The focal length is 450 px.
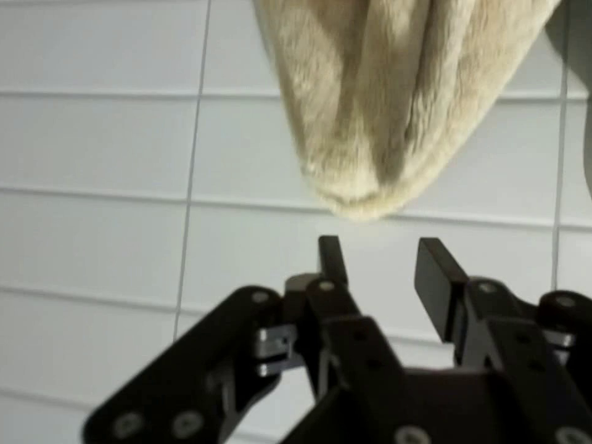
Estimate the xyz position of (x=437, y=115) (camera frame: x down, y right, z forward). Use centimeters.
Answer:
(-4.4, 5.9, 18.6)

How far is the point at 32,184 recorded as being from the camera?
13.00 inches

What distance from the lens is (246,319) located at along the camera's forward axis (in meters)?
0.11

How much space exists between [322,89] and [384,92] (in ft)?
0.08

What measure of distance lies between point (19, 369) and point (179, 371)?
0.30 m

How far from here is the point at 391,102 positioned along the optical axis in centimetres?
17.9

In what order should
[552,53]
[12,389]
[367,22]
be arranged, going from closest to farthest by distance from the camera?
[367,22] → [552,53] → [12,389]

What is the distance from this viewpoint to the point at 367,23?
0.17 meters

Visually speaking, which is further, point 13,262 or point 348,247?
point 13,262

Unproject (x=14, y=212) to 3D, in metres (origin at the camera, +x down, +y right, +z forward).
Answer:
(-0.007, -0.206, 0.333)

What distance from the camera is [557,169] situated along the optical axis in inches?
10.08

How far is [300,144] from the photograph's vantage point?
0.20 m

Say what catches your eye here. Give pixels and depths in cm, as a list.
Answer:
- beige towel [386, 111]: 18.0 cm

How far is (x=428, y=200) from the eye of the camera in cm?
27.0

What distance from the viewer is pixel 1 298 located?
1.093 ft

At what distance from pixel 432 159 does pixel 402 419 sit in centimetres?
15.0

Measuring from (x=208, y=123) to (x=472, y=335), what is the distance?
0.763 feet

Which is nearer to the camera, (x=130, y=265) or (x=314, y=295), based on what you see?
(x=314, y=295)
